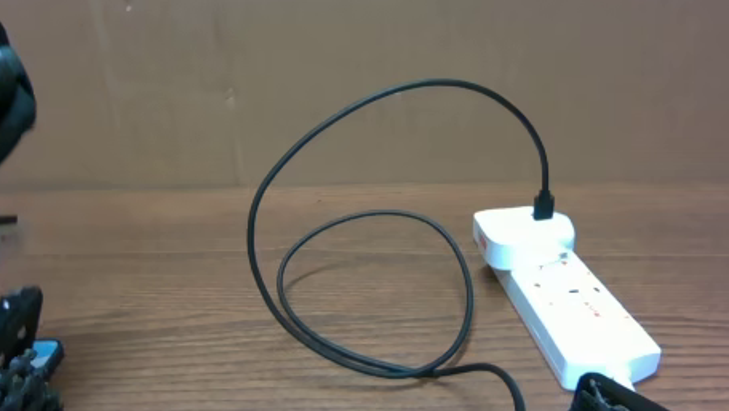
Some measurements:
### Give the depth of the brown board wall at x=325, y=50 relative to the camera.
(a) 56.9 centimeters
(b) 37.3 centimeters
(a) 56.9 centimeters

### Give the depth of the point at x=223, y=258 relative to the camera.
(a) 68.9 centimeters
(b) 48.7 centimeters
(b) 48.7 centimeters

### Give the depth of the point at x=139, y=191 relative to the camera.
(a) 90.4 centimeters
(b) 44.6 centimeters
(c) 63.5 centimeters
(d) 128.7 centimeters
(c) 63.5 centimeters

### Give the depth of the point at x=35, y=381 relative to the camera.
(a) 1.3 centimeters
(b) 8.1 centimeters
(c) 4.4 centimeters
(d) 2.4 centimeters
(b) 8.1 centimeters

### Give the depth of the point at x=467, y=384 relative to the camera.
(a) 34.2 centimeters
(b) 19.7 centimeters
(a) 34.2 centimeters

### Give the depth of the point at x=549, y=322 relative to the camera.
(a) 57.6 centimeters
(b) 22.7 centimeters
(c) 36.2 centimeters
(c) 36.2 centimeters

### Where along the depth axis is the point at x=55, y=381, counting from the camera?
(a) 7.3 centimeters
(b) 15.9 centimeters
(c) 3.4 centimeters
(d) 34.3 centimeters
(d) 34.3 centimeters

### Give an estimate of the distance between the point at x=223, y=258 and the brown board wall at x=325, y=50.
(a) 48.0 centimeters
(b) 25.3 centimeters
(b) 25.3 centimeters

